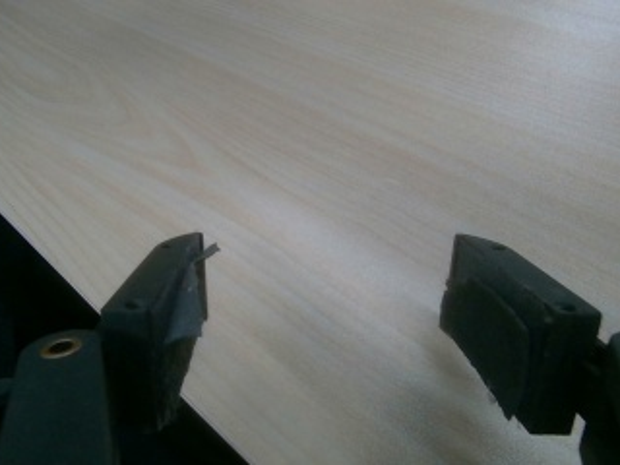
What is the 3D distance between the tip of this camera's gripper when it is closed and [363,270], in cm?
2.5

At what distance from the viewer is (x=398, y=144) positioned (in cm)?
15.5

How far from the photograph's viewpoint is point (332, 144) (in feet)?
0.52

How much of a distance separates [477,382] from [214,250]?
8.8 cm

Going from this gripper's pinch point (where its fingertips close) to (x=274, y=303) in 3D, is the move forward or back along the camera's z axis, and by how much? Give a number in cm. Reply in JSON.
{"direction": "forward", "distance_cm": 1.8}

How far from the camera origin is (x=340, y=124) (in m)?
0.16

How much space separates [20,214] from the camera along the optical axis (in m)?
0.16

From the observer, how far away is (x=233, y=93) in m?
0.18

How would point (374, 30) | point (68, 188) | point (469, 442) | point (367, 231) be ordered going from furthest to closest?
point (374, 30) > point (68, 188) > point (367, 231) > point (469, 442)

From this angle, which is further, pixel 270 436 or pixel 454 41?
pixel 454 41

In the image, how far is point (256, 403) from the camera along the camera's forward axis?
0.384ft

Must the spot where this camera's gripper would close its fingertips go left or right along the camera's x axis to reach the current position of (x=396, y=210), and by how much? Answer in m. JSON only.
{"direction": "right", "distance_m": 0.026}

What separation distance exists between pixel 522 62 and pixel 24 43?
0.25 meters

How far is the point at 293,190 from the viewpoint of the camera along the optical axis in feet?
0.50

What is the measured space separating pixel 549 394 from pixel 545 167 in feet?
0.32

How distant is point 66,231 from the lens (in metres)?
0.16

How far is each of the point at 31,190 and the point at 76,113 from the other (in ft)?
0.14

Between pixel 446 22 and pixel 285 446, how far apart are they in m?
0.18

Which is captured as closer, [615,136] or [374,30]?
[615,136]

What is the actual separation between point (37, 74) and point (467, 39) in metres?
0.21

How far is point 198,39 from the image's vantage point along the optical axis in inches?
8.06

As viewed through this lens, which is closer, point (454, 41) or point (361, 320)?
point (361, 320)

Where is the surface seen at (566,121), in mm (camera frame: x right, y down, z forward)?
(89, -39, 151)

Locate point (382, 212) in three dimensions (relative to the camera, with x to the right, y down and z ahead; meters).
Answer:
(0.024, -0.007, 0.142)

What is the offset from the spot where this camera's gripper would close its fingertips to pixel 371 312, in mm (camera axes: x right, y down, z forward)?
(15, 17, 13)

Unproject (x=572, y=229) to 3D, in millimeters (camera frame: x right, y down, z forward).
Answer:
(79, -1, 131)

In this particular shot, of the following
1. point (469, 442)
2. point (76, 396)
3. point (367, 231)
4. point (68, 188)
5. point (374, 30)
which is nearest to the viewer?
point (76, 396)
